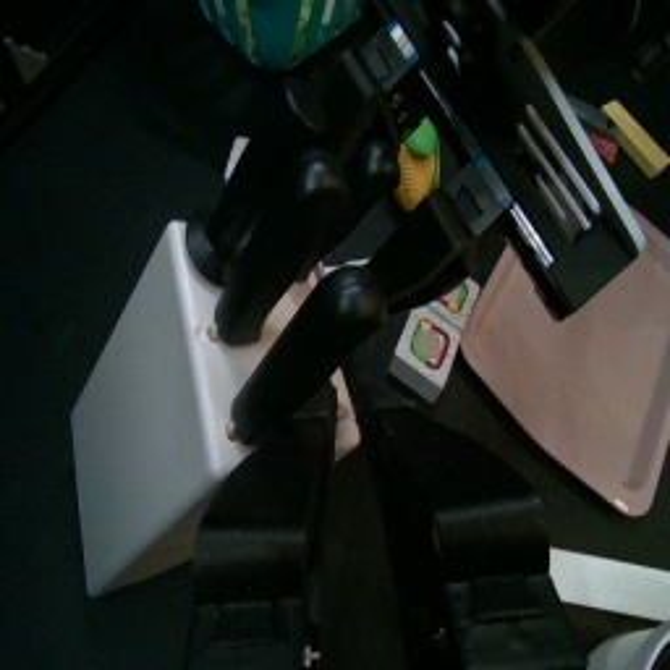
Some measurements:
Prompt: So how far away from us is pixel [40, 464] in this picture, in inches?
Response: 8.4

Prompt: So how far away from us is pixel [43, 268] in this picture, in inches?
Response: 9.9

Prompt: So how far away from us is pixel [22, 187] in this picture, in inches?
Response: 10.5

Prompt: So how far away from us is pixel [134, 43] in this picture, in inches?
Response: 12.8

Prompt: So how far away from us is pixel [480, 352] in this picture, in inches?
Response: 11.2

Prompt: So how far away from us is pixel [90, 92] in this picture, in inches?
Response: 11.9

